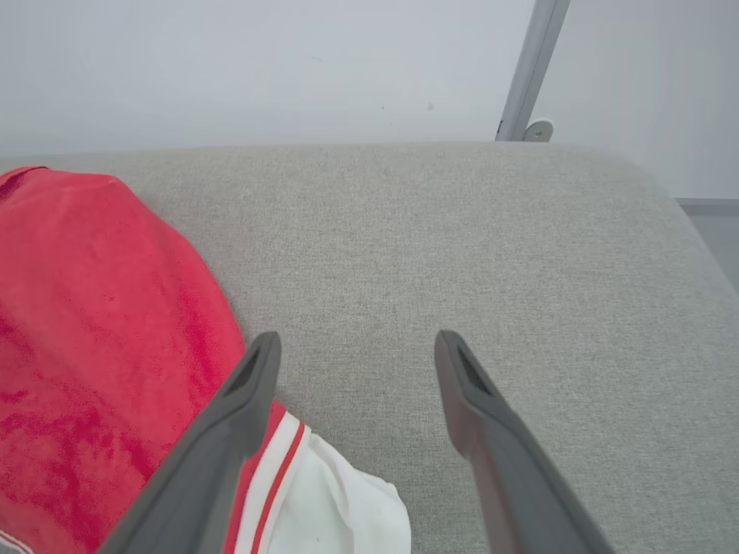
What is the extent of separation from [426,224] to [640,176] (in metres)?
0.255

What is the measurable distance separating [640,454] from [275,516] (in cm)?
21.3

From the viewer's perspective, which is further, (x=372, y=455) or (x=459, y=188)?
(x=459, y=188)

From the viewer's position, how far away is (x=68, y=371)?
21.0 centimetres

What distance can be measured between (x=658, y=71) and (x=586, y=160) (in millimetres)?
301

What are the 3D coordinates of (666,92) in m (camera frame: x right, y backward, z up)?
(0.453, -0.589, 0.282)

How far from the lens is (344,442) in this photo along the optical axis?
0.225 m

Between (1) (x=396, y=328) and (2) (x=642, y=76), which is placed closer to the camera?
(1) (x=396, y=328)

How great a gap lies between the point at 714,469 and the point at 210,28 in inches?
23.30

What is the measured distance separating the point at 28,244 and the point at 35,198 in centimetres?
3.9

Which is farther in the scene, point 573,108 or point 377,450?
point 573,108

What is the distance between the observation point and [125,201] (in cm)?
26.5

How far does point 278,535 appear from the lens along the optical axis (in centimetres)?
18.4

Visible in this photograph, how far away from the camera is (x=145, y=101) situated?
1.583ft

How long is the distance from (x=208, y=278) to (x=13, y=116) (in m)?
0.486

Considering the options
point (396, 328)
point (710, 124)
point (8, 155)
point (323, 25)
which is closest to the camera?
point (396, 328)

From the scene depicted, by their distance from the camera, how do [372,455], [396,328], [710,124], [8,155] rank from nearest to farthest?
[372,455]
[396,328]
[8,155]
[710,124]

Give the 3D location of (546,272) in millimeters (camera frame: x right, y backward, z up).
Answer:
(138, -306, 3)

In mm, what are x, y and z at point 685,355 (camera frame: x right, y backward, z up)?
(222, -275, -55)

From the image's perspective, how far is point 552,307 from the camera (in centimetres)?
28.7

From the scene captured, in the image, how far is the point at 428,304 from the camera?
0.279m

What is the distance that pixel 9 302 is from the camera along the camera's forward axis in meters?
0.215

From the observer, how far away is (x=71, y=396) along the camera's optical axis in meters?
0.209
